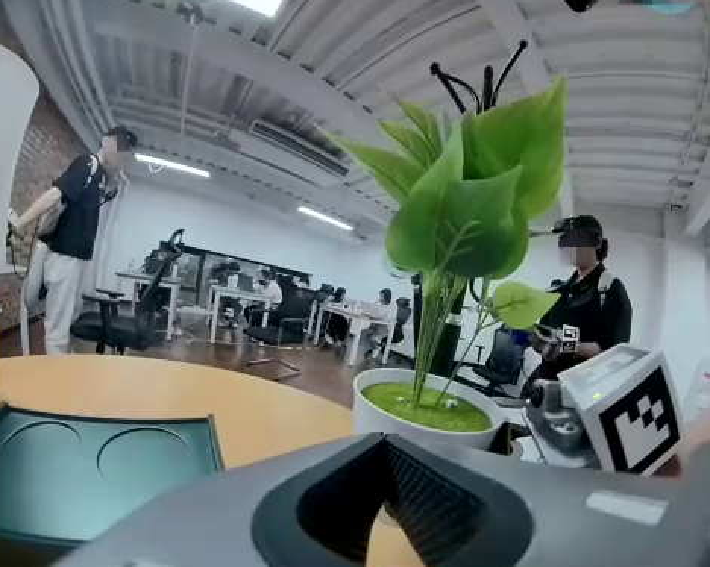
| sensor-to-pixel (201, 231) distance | 4.40 m |
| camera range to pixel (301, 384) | 2.31 m |
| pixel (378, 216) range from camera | 4.55 m |
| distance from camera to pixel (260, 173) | 4.39 m |
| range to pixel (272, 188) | 4.89 m |
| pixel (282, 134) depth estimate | 2.68 m |
